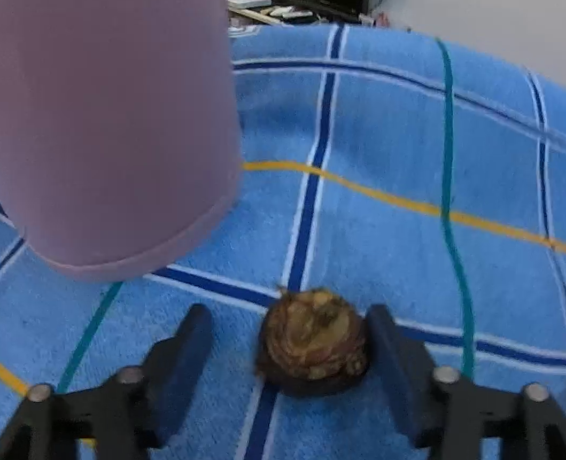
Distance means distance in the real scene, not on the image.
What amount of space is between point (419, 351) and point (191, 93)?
0.114 meters

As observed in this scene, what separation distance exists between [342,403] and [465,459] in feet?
0.207

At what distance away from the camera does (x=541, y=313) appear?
0.412ft

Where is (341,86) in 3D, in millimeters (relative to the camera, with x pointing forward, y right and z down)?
(185, 36, -88)

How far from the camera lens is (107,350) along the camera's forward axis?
111mm

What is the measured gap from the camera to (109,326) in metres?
0.119

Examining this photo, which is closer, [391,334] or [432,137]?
[391,334]

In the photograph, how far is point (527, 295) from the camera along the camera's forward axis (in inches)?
5.21

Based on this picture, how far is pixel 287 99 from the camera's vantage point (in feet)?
0.641

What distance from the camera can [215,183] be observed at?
14.3cm

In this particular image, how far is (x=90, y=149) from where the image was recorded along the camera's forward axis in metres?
0.092

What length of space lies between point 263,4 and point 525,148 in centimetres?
196.8

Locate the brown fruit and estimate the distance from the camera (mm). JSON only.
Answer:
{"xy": [313, 340], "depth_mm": 101}

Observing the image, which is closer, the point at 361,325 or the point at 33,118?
the point at 33,118

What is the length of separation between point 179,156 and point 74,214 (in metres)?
0.047

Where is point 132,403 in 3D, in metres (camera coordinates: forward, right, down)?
(0.067, -0.038, 0.043)

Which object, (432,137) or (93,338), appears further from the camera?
(432,137)

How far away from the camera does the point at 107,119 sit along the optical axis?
0.291 ft
